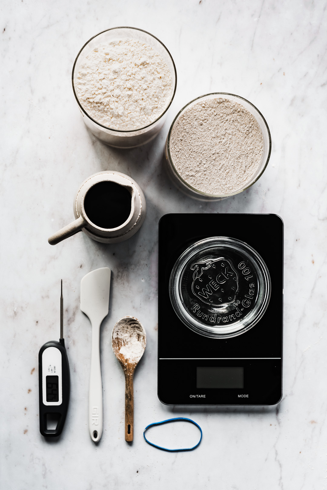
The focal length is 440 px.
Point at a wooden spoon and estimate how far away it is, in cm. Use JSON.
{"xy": [129, 361], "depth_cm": 50.9}
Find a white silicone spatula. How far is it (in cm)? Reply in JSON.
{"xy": [95, 314], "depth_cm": 51.2}
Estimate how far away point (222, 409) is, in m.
0.526
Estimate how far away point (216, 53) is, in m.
0.516
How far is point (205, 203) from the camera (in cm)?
52.1
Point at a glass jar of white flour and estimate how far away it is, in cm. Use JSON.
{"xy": [124, 85], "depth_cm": 43.7}
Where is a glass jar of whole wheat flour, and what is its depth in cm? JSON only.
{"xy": [217, 147], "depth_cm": 46.4}
